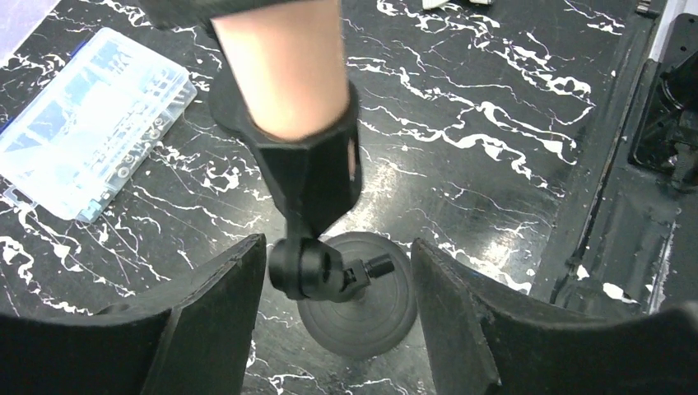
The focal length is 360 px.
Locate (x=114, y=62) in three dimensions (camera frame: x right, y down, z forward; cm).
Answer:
(-26.5, -16.2, 41.0)

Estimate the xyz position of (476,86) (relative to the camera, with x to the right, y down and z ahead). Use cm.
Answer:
(15.0, -12.8, 39.7)

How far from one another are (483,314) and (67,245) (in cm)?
45.3

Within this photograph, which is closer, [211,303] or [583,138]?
[211,303]

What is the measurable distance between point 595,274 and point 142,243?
45.1 cm

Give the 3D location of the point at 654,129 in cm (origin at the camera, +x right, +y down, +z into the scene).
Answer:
(31.8, -7.3, 35.7)

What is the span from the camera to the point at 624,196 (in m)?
0.346

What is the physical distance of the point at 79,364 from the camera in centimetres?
4.9

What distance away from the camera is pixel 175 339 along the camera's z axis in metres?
0.070

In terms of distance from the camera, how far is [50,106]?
1.316ft

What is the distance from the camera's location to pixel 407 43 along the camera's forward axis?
0.424 metres

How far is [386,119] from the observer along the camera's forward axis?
39.5 centimetres

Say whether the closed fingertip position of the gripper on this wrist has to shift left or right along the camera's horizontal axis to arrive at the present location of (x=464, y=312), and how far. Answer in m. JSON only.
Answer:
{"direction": "right", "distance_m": 0.032}

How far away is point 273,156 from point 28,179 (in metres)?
0.409

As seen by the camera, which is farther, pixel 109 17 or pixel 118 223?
pixel 109 17

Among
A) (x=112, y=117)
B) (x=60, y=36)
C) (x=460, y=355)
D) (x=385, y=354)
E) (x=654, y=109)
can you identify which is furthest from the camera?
(x=60, y=36)

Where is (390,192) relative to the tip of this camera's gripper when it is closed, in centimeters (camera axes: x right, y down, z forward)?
(5.2, -2.6, 21.9)

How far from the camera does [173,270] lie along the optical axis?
36.4 cm

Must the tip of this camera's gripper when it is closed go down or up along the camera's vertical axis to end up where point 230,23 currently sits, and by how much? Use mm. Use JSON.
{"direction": "up", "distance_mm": 56}

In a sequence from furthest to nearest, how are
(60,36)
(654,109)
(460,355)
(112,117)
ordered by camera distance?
(60,36), (112,117), (654,109), (460,355)

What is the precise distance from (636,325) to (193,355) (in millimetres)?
79

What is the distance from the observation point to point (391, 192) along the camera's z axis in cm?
36.8

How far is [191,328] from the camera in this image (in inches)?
3.02

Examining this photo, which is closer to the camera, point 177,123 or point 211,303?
point 211,303

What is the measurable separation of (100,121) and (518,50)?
1.614 ft

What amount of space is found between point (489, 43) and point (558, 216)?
21.4cm

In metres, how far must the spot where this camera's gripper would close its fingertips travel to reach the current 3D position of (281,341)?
0.223
